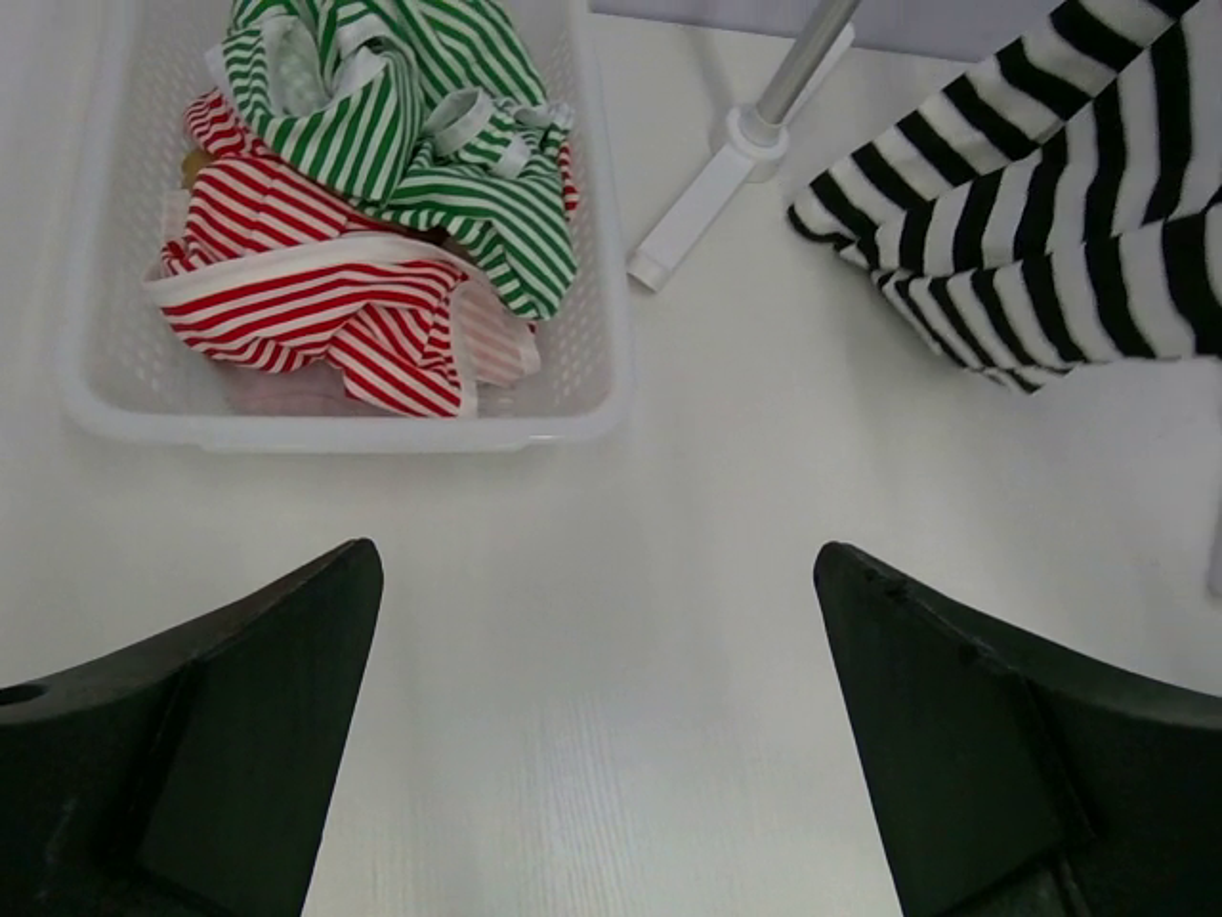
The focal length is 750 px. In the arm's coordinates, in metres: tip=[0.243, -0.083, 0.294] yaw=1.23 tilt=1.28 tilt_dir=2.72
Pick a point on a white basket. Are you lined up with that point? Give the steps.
White basket: pixel (134, 383)
Where the gripper would land if it went straight down: (477, 698)
Offset right in the image ~ -0.180 m
Offset up in the image ~ 0.133 m
Image right, in the arm's axes = (cos(yaw), sin(yaw)) = (cos(1.23), sin(1.23)) = (0.334, 0.942)
Image up, in the arm's axes = (-sin(yaw), cos(yaw)) = (-0.942, 0.334)
Move = offset right * image right + offset up * image up = -0.180 * (0.334, 0.942) + 0.133 * (-0.942, 0.334) = (-0.185, -0.125) m
Target = tip + move = (0.243, -0.083) + (-0.185, -0.125) = (0.058, -0.208) m
Distance to move = sqrt((-0.185)**2 + (-0.125)**2) = 0.223 m
Lined up (within 0.02 m)? 0.223 >= 0.02, so no
